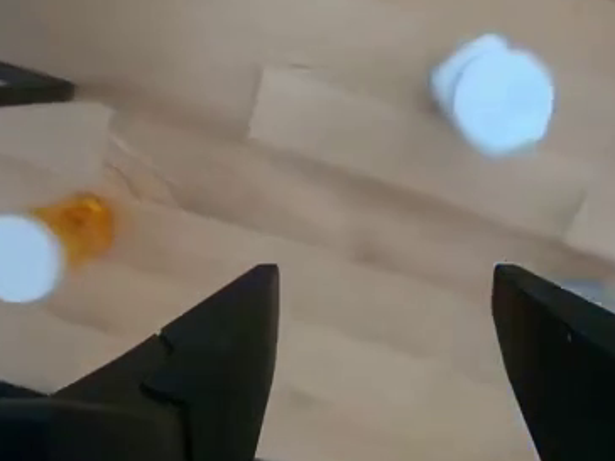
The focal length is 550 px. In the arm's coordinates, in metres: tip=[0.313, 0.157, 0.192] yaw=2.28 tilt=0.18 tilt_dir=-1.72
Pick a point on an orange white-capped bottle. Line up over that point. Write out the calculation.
Orange white-capped bottle: at (24, 245)
Going straight down, the gripper lands at: (402, 144)
Offset right in the image ≈ -0.178 m
Offset up in the image ≈ -0.042 m
Image right, in the arm's axes = (cos(yaw), sin(yaw)) = (cos(2.28), sin(2.28)) = (-0.651, 0.759)
Image up, in the arm's axes = (-sin(yaw), cos(yaw)) = (-0.759, -0.651)
Move = offset right × image right + offset up × image up = -0.178 × (-0.651, 0.759) + (-0.042) × (-0.759, -0.651) = (0.148, -0.108) m
Goal = tip + move = (0.313, 0.157) + (0.148, -0.108) = (0.461, 0.049) m
Length of the move = √(0.148² + (-0.108)²) = 0.183 m
Lined up to begin with (within 0.02 m)? 0.183 ≥ 0.02, so no
